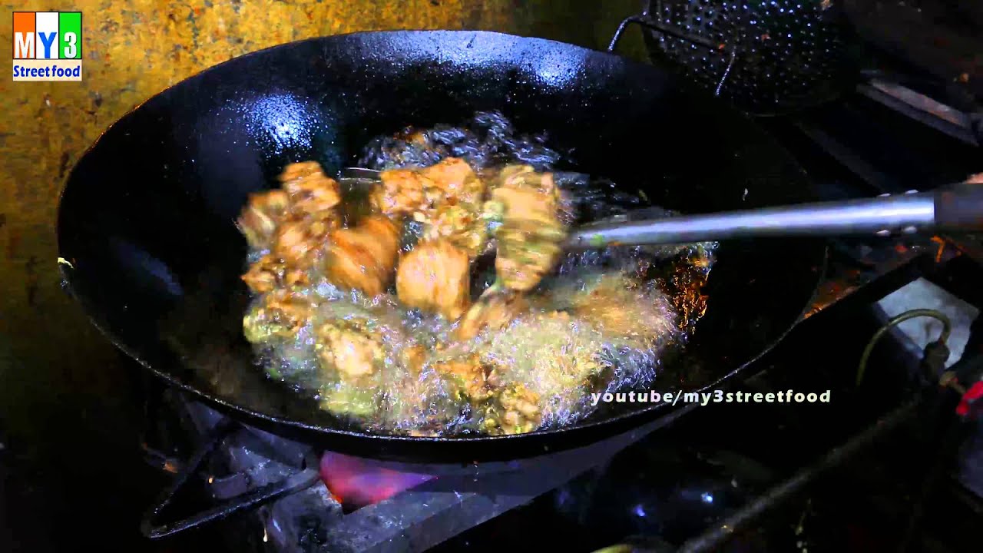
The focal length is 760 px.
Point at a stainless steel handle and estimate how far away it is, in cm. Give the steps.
Pixel: (771, 221)
Endpoints: (570, 236), (933, 210)
Apparent size = √((933 - 570)² + (236 - 210)²) = 364 px
Real size ≈ 19.0 cm
Distance = focal length · real size / apparent size = 760 · 19.0 / 364 = 39.7 cm
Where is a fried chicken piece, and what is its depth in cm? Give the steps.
Pixel: (526, 226)
Endpoints: (526, 165), (526, 290)
Apparent size = 290 - 165 = 125 px
Real size ≈ 8.7 cm
Distance = focal length · real size / apparent size = 760 · 8.7 / 125 = 52.9 cm
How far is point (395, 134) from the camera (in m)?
0.602
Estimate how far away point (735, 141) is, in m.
0.543
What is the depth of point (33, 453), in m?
0.687
